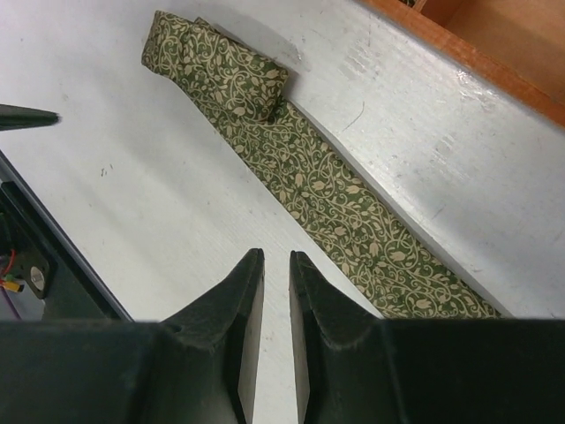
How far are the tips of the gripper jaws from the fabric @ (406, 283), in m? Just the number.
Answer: 0.099
